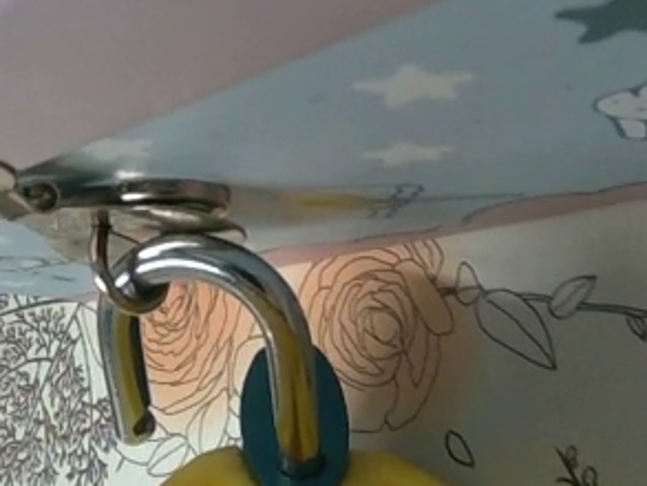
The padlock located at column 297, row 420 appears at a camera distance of 0.087 metres.
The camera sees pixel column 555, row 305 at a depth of 0.097 metres.
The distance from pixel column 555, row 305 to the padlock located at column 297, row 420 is 0.032 metres.
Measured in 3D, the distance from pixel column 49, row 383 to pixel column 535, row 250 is 0.107 metres.
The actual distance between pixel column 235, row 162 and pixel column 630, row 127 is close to 0.033 metres.
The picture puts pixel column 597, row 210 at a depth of 0.095 metres.
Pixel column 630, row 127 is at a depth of 0.070 metres.
